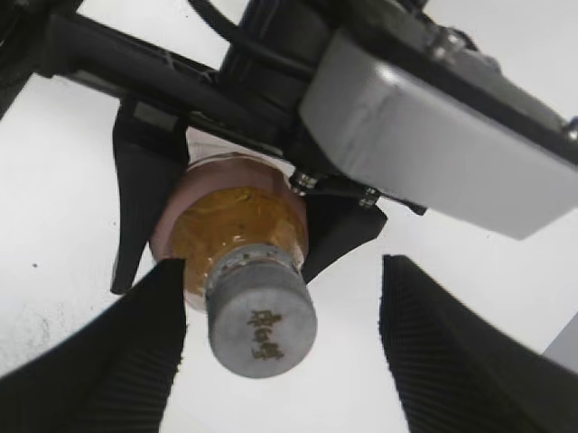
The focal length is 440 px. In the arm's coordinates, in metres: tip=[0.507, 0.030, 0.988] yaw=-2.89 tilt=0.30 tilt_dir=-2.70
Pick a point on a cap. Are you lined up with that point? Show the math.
Cap: at (263, 326)
Going straight down, the gripper lands at: (286, 292)
Offset right in the image: about -0.008 m
Offset up in the image: about -0.006 m
Image right, in the arm's axes = (cos(yaw), sin(yaw)) = (cos(-2.89), sin(-2.89)) = (-0.969, -0.249)
Image up, in the arm's axes = (-sin(yaw), cos(yaw)) = (0.249, -0.969)
Move = offset right * image right + offset up * image up = -0.008 * (-0.969, -0.249) + (-0.006) * (0.249, -0.969) = (0.006, 0.008) m
New position = tip + move = (0.507, 0.030) + (0.006, 0.008) = (0.513, 0.038) m
Distance to move = sqrt(0.006^2 + 0.008^2) = 0.010 m
Lined up (within 0.02 m)? 0.010 < 0.02, so yes
